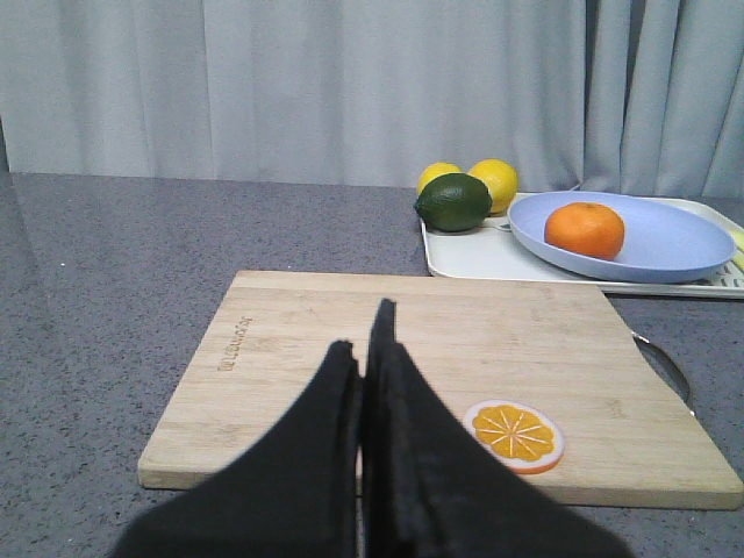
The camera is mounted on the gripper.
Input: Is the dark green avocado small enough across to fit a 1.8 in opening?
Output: No
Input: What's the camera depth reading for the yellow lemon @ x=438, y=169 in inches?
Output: Around 28.9 in
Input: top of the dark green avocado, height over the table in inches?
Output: Around 2.5 in
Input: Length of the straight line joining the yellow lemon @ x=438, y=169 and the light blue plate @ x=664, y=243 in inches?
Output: Around 11.0 in
